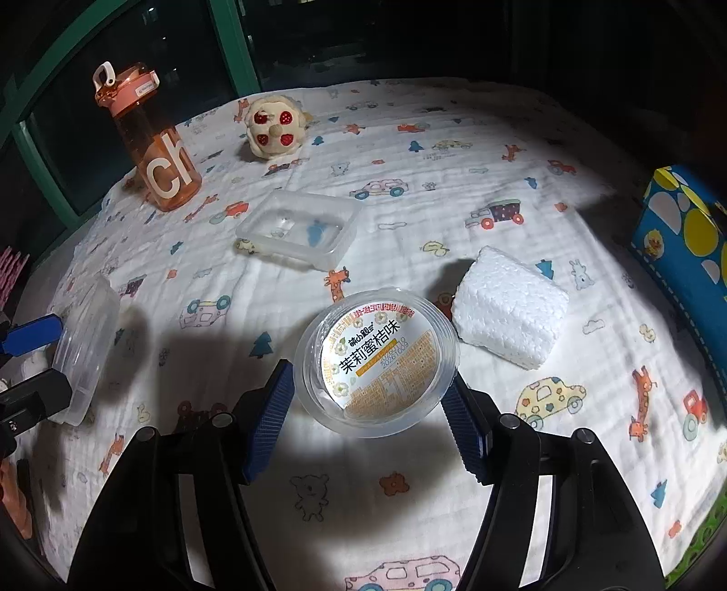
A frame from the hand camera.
**Question:** What's the depth of the labelled cup at (377,362) in this frame? Round it. Spell it out.
**Answer:** Thirteen centimetres

**Question:** Find the depth of the surface at (211,97). Round it. Spell it out.
**Answer:** Thirty-eight centimetres

**Question:** The surface at (365,62) — depth? Round it. Spell it out.
**Answer:** Forty-one centimetres

**Question:** camera to the surface at (173,305) distance pls
Round it. Spell it out.
**Answer:** Twenty centimetres

**Question:** Judging from the image, how far is the labelled cup at (377,362) from the surface at (412,257)? Round it. Spell it out.
**Answer:** Nine centimetres

**Question:** which of the surface at (136,289) and the surface at (412,257) does the camera see from farther away
**Answer:** The surface at (136,289)

**Question:** If you measured straight from the surface at (463,305) to the surface at (173,305) with a ruler, what would you get? Round it. Spell it out.
**Answer:** Twenty-two centimetres

**Question:** The surface at (365,62) is how far from the surface at (211,97)? Round it. Spell it out.
**Answer:** Thirty-one centimetres

